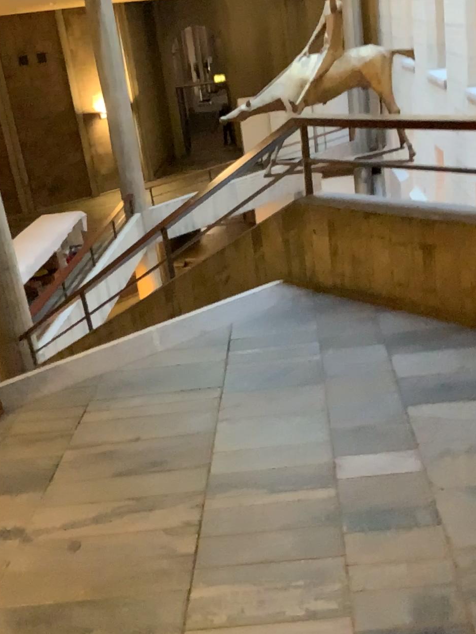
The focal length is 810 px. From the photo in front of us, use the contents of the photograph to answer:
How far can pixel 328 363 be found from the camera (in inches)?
143

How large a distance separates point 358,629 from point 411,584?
0.22 m

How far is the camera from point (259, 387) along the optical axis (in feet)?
11.5

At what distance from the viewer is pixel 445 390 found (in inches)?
127

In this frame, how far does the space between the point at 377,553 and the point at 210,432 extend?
1016 millimetres

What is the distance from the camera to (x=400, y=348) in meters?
3.68

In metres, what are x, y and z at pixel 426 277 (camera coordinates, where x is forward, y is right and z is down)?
(4.01, 0.94, -0.20)

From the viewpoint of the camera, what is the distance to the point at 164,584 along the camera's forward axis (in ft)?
7.73

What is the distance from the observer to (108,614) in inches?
89.4

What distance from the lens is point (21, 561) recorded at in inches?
101

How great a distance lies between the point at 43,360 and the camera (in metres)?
4.13

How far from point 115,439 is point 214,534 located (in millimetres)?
825

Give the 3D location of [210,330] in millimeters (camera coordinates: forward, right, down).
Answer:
(4238, -142, 69)

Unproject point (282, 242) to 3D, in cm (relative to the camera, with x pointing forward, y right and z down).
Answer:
(483, 27, -44)

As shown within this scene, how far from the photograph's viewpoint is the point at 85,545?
2592 millimetres
